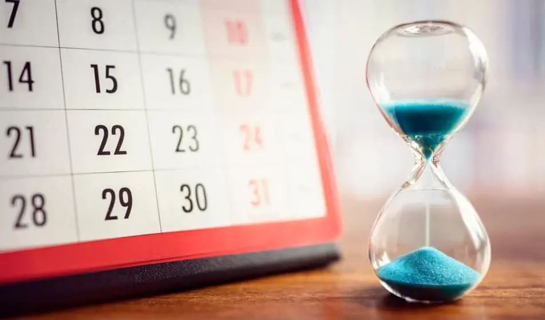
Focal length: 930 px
Which would be longer on a tape measure, the pile of blue sand near 427,275 or the sand timer? the sand timer
What depth would a depth sensor at the camera report for the sand timer? (Unit: inches) No need to be exact. about 11 inches
depth from camera for the hourglass glass dome top near 426,79
(Unit: inches) No need to be exact. about 11 inches
What's the distance between the pile of blue sand near 427,275 and the sand timer near 426,121? (Unit: inches) No need to be exact. about 2 inches
